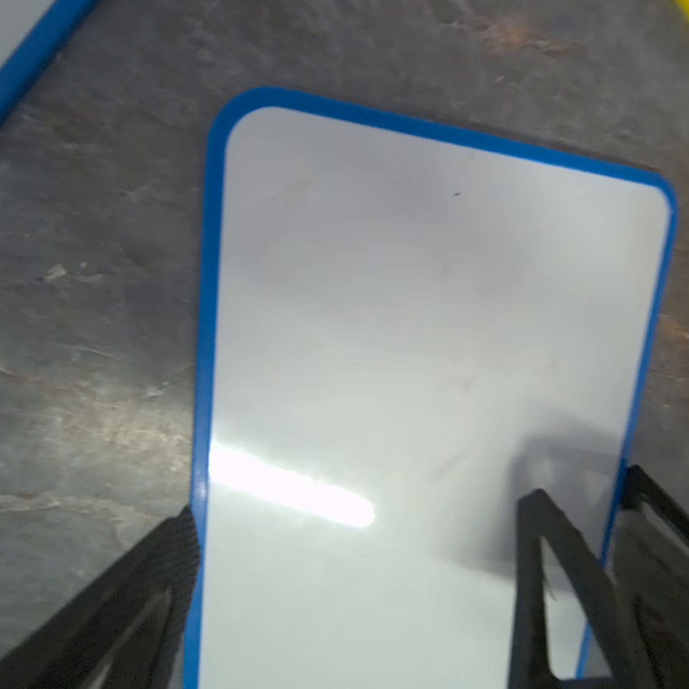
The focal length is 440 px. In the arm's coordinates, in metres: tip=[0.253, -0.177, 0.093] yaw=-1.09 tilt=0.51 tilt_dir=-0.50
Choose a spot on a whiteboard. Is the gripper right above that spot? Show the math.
Whiteboard: pixel (435, 268)
Where the gripper would land: (304, 401)
Error right in the picture: about 0.054 m
Error up in the picture: about 0.044 m
Picture right, in the arm's axes = (cos(yaw), sin(yaw)) = (cos(-1.09), sin(-1.09)) = (0.462, -0.887)
Picture up, in the arm's axes = (-sin(yaw), cos(yaw)) = (0.887, 0.462)
Move = error right * picture right + error up * picture up = 0.054 * (0.462, -0.887) + 0.044 * (0.887, 0.462) = (0.064, -0.028) m
New position = tip + move = (0.253, -0.177) + (0.064, -0.028) = (0.317, -0.205) m
Distance to move = sqrt(0.064^2 + (-0.028)^2) = 0.070 m
Lined up (within 0.02 m)? 0.070 >= 0.02, so no
